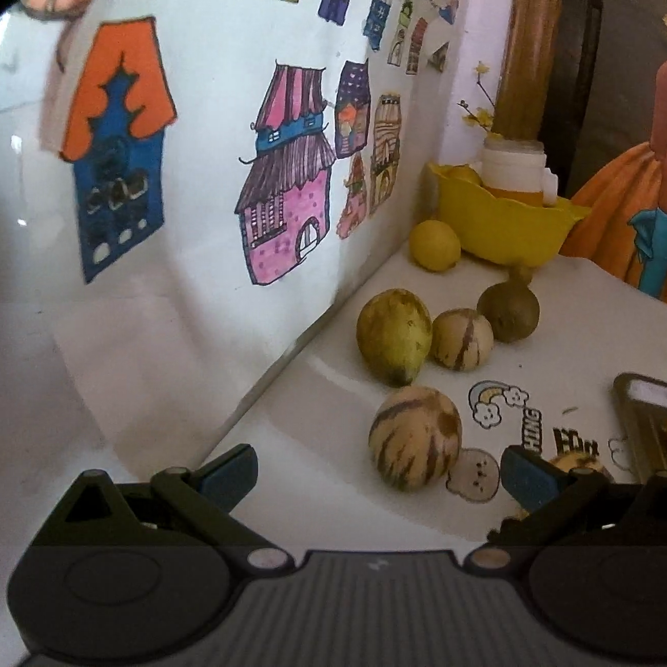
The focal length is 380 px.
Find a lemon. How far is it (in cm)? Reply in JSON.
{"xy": [433, 241], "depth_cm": 39.3}
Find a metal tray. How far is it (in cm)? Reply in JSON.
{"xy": [645, 401], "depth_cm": 27.8}
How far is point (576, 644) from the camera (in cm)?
3.4
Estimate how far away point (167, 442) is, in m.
0.126
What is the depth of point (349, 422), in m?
0.222
